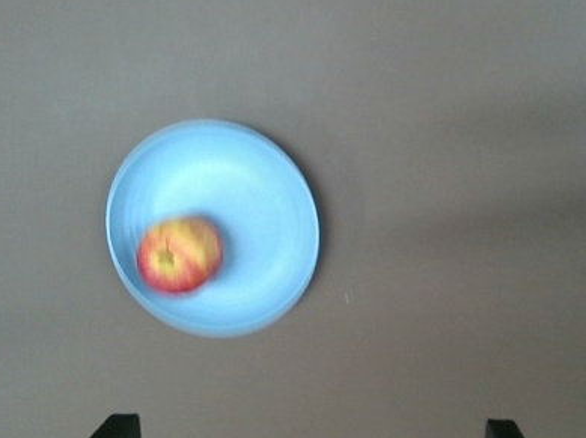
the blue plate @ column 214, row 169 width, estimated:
7.9 inches.
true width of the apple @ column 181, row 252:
2.9 inches.
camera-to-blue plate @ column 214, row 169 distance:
21.5 inches.
